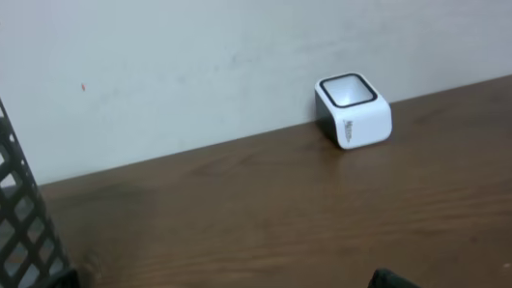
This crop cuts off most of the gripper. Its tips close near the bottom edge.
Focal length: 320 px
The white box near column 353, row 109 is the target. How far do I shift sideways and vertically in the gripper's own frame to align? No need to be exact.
0.19 metres to the right, 0.05 metres down

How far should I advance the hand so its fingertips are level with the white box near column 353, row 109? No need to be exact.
About 0.40 metres

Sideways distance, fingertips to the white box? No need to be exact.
0.19 metres to the right

